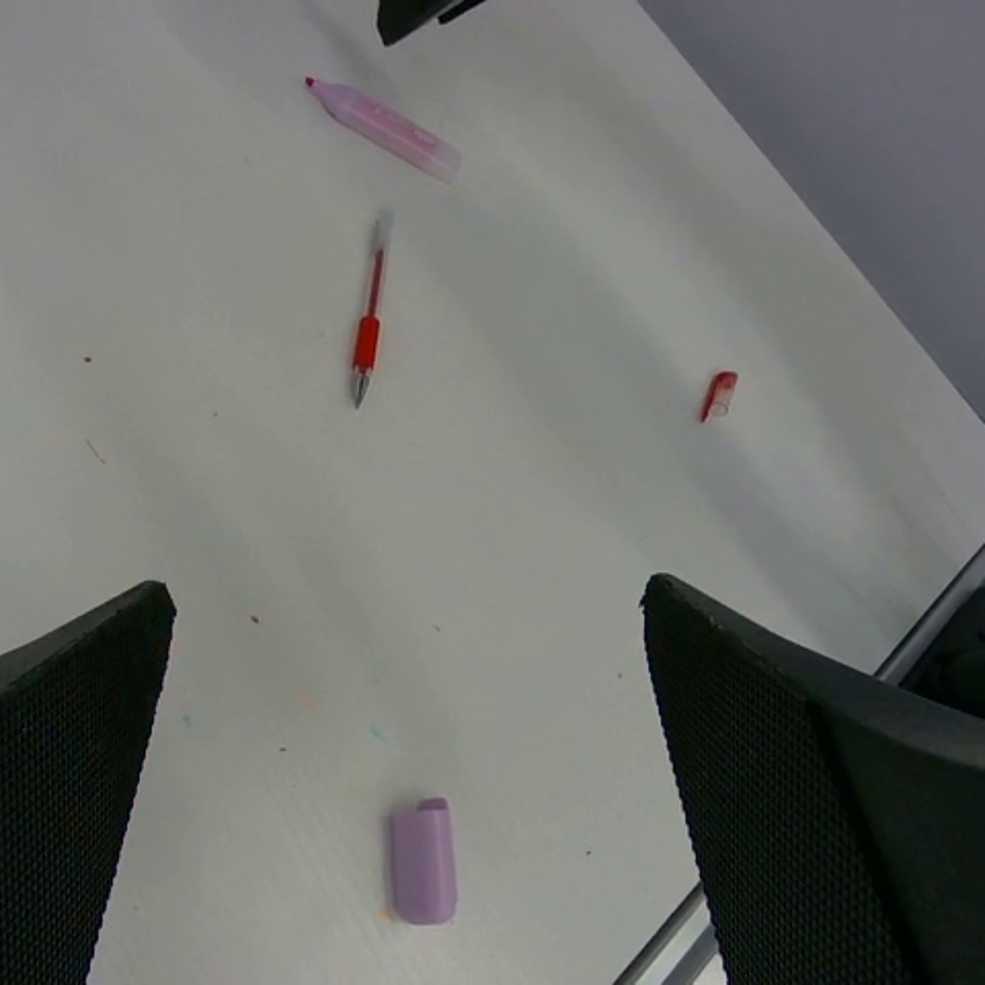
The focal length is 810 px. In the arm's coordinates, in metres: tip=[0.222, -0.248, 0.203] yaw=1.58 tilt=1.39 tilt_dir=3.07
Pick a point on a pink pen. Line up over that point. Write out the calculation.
Pink pen: pixel (364, 113)
Where the gripper would land: (223, 765)
Error right in the image ≈ 0.040 m
Error up in the image ≈ 0.370 m
Image right, in the arm's axes = (cos(yaw), sin(yaw)) = (cos(1.58), sin(1.58)) = (-0.009, 1.000)
Image up, in the arm's axes = (-sin(yaw), cos(yaw)) = (-1.000, -0.009)
Move = error right × image right + error up × image up = 0.040 × (-0.009, 1.000) + 0.370 × (-1.000, -0.009) = (-0.370, 0.037) m
Target = tip + move = (0.222, -0.248) + (-0.370, 0.037) = (-0.148, -0.211) m
Length of the move = √((-0.370)² + 0.037²) = 0.372 m
Lined up before the move (within 0.02 m)? 0.372 ≥ 0.02, so no
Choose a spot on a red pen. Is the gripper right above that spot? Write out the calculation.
Red pen: pixel (368, 329)
Where the gripper would land: (223, 765)
Error right in the image ≈ 0.048 m
Error up in the image ≈ 0.215 m
Image right, in the arm's axes = (cos(yaw), sin(yaw)) = (cos(1.58), sin(1.58)) = (-0.009, 1.000)
Image up, in the arm's axes = (-sin(yaw), cos(yaw)) = (-1.000, -0.009)
Move = error right × image right + error up × image up = 0.048 × (-0.009, 1.000) + 0.215 × (-1.000, -0.009) = (-0.215, 0.046) m
Target = tip + move = (0.222, -0.248) + (-0.215, 0.046) = (0.007, -0.202) m
Length of the move = √((-0.215)² + 0.046²) = 0.220 m
Lined up (within 0.02 m)? 0.220 ≥ 0.02, so no
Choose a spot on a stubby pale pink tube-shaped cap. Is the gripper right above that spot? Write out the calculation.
Stubby pale pink tube-shaped cap: pixel (419, 832)
Where the gripper would land: (223, 765)
Error right in the image ≈ 0.075 m
Error up in the image ≈ -0.023 m
Image right, in the arm's axes = (cos(yaw), sin(yaw)) = (cos(1.58), sin(1.58)) = (-0.009, 1.000)
Image up, in the arm's axes = (-sin(yaw), cos(yaw)) = (-1.000, -0.009)
Move = error right × image right + error up × image up = 0.075 × (-0.009, 1.000) + (-0.023) × (-1.000, -0.009) = (0.022, 0.075) m
Target = tip + move = (0.222, -0.248) + (0.022, 0.075) = (0.244, -0.173) m
Length of the move = √(0.022² + 0.075²) = 0.078 m
Lined up (within 0.02 m)? 0.078 ≥ 0.02, so no
